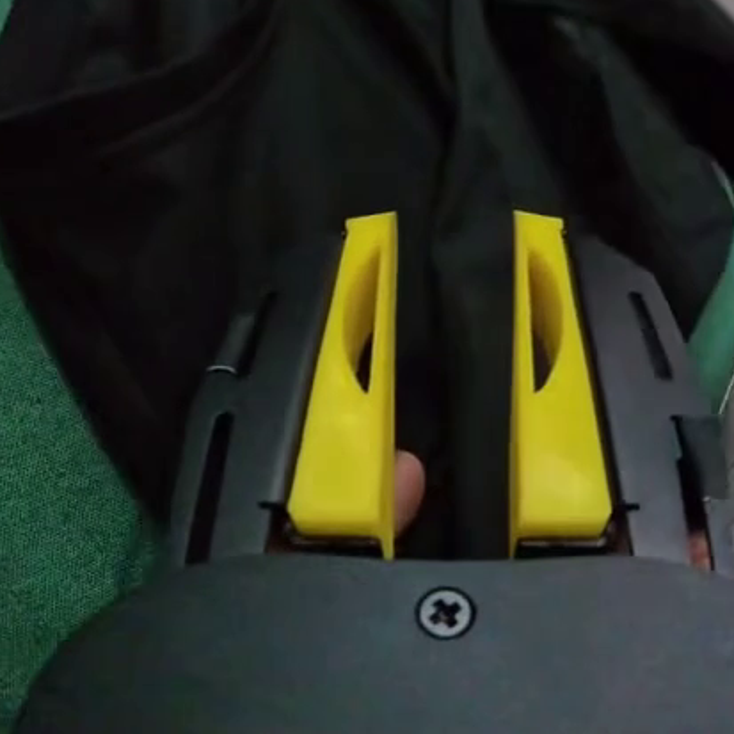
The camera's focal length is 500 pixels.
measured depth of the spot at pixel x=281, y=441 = 8 cm
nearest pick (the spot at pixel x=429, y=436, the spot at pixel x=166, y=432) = The spot at pixel x=166, y=432
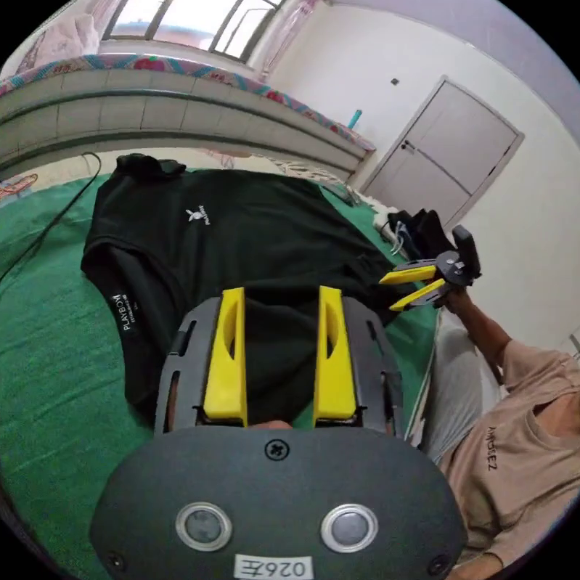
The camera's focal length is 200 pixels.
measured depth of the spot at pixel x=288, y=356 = 26 cm
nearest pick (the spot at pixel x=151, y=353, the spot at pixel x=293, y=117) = The spot at pixel x=151, y=353
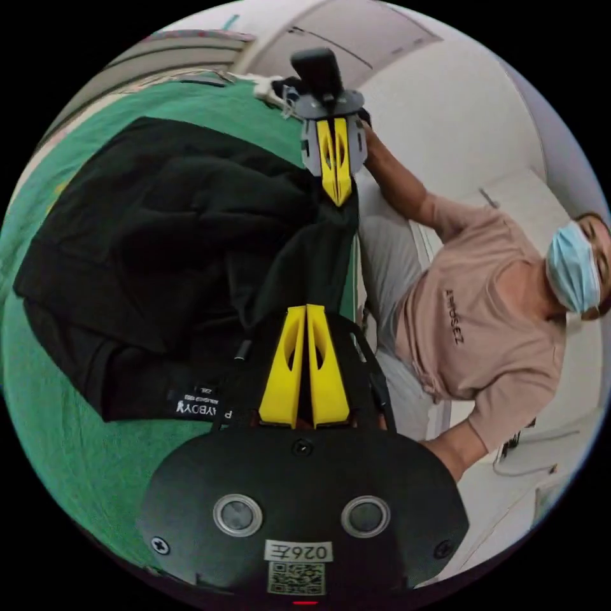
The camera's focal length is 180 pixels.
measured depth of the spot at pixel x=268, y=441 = 5 cm
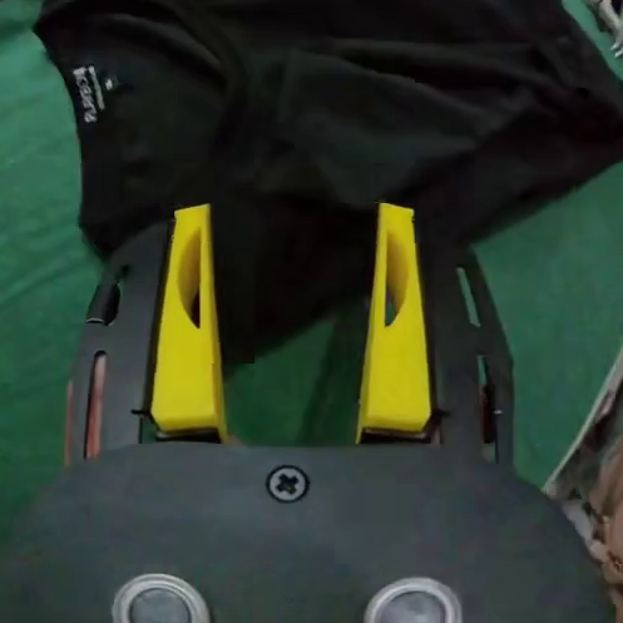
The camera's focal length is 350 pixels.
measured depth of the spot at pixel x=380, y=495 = 6 cm
